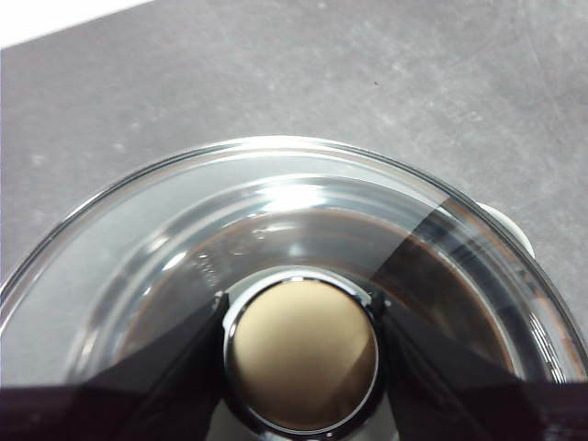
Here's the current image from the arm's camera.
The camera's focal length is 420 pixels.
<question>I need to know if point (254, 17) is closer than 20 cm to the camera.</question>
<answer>No.</answer>
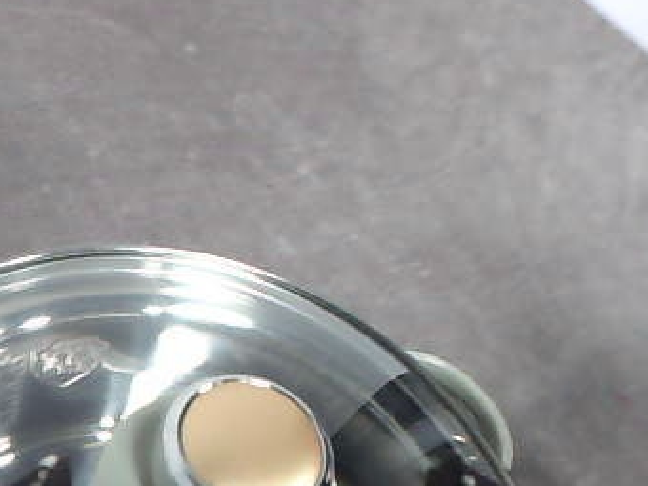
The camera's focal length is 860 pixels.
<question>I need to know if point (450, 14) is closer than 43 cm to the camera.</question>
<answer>No.</answer>
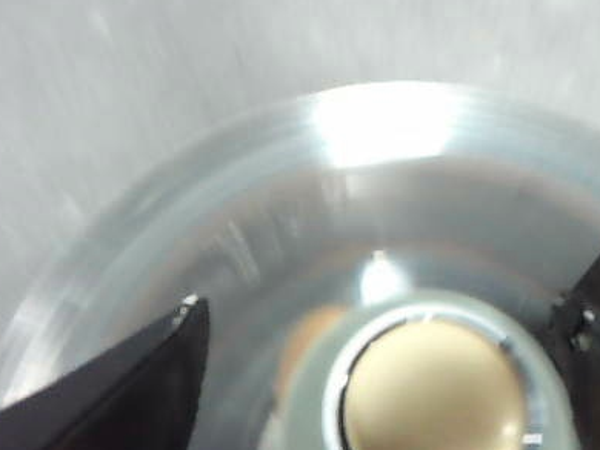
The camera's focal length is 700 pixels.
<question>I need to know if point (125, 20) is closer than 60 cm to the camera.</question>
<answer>Yes.</answer>
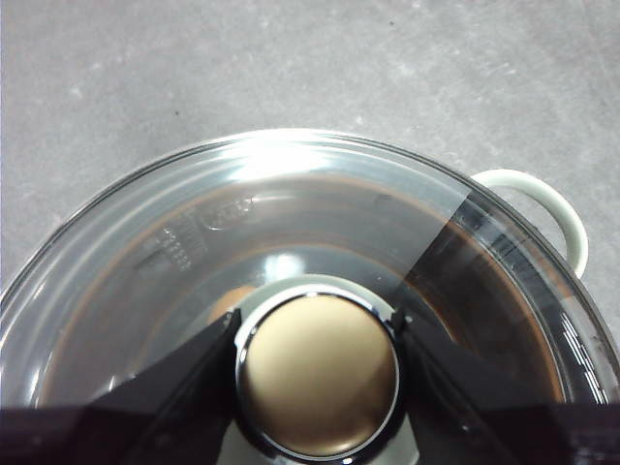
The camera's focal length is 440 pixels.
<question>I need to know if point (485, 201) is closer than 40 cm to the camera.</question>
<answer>Yes.</answer>
